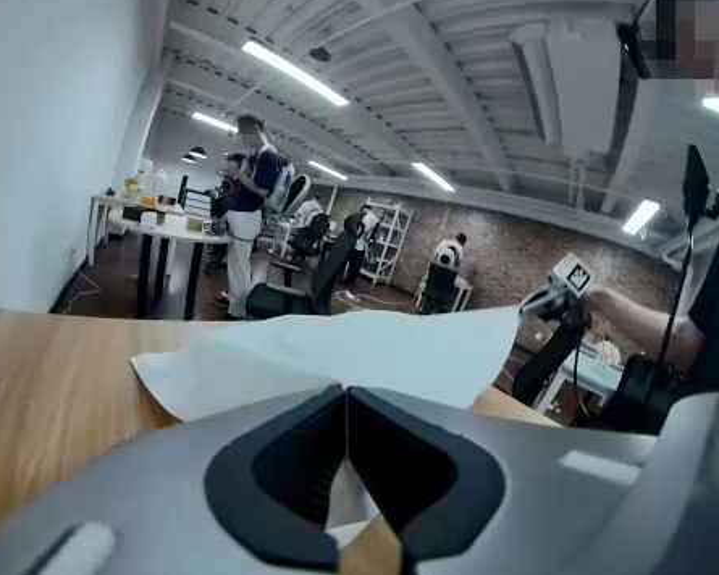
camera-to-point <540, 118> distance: 1.72 meters
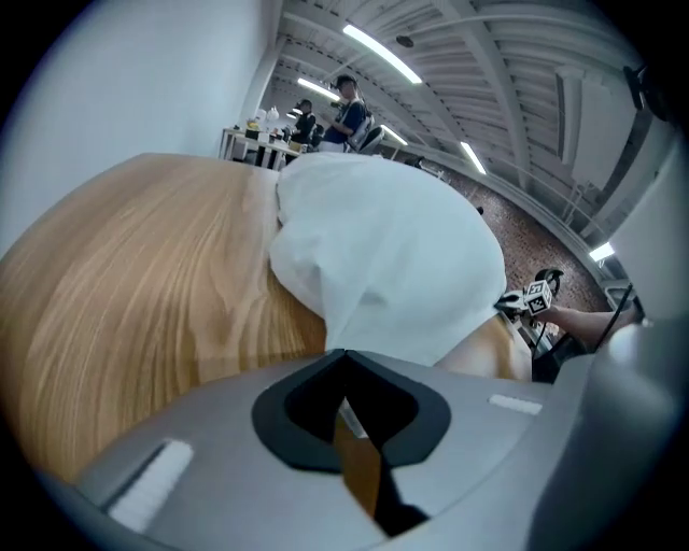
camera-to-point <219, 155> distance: 1.84 meters
